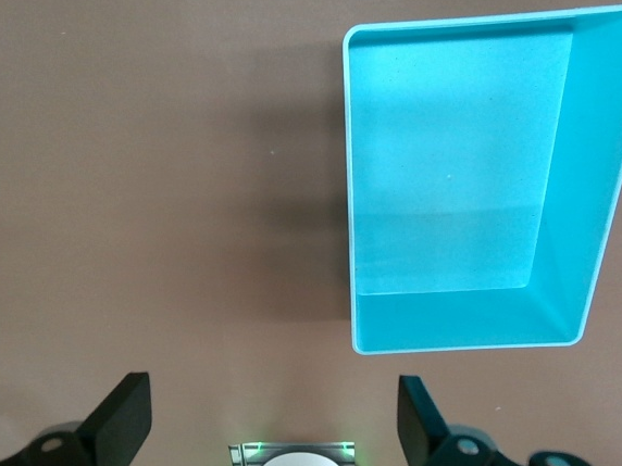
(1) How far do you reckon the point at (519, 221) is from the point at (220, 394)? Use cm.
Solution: The distance separating the point at (519, 221) and the point at (220, 394) is roughly 46.9 centimeters.
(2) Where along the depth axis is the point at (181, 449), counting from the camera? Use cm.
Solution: The point at (181, 449) sits 66.6 centimeters from the camera.
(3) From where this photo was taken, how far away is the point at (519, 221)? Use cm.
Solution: Looking through the camera, the point at (519, 221) is about 49.1 centimeters away.
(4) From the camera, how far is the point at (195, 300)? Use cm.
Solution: Measured from the camera, the point at (195, 300) is 54.5 centimeters away.
